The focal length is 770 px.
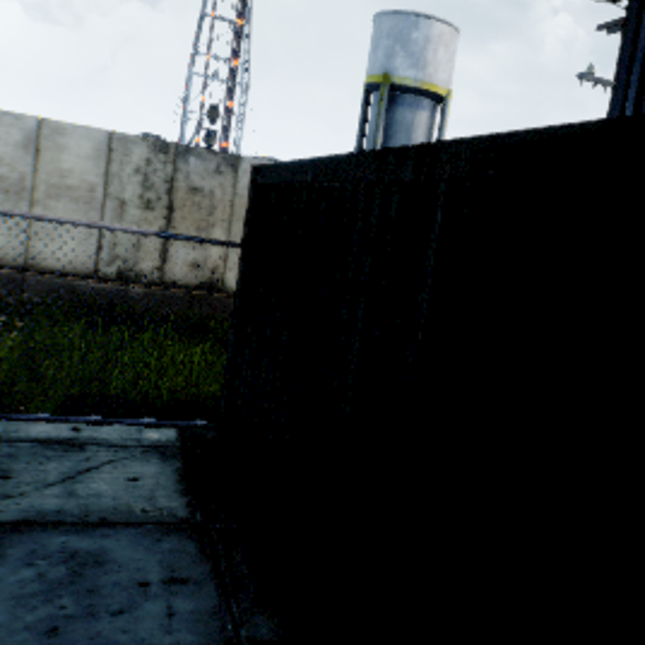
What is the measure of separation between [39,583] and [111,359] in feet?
20.8

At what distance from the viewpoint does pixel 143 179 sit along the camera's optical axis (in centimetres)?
1640

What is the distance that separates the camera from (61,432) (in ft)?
27.8

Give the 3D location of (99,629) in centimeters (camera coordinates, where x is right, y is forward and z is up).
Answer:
(-125, 479, -180)

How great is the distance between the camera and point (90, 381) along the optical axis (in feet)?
32.9

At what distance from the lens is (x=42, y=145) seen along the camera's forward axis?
52.1 feet

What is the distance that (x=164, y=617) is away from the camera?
4.98 meters

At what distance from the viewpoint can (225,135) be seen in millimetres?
81530

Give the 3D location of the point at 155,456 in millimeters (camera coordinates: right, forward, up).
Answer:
(-1576, 8033, -1328)

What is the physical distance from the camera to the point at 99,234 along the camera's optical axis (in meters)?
16.4

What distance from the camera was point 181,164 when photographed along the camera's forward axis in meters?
16.5

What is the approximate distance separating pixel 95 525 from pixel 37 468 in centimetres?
139

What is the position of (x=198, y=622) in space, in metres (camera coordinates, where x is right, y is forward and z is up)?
(-0.72, 4.95, -1.85)

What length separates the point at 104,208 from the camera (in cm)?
1633
